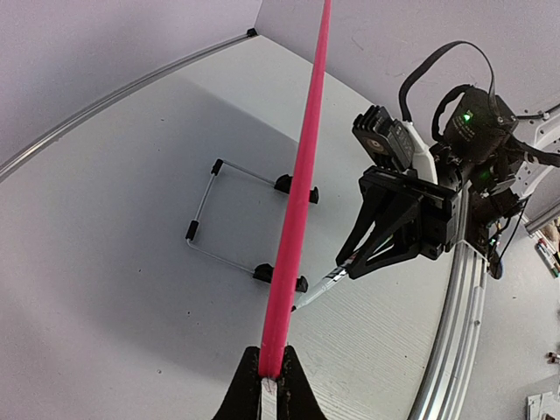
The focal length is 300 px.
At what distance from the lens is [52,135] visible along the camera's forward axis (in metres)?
0.409

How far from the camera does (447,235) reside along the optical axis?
234 mm

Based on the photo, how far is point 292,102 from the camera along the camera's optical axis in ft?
2.065

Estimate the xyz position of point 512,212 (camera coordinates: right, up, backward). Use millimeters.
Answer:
(517, -16, -499)

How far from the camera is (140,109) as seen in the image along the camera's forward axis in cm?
49.4

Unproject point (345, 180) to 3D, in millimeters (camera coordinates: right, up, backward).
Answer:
(135, 45, -543)

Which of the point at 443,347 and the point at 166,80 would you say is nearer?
the point at 443,347

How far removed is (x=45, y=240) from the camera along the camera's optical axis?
321 millimetres

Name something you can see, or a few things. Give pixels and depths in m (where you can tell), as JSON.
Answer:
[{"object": "whiteboard", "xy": [245, 210], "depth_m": 0.445}, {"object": "wire stand", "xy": [206, 197]}]

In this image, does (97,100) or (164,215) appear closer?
(164,215)

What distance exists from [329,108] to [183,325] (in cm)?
54.9

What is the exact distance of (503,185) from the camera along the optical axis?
0.926ft

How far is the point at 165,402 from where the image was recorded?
27.3 cm

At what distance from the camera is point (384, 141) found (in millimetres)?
205

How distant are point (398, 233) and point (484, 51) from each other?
615 millimetres

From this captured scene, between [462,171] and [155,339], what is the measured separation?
393 mm

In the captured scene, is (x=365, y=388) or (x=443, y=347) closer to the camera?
(x=365, y=388)

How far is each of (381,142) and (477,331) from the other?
47.5 centimetres
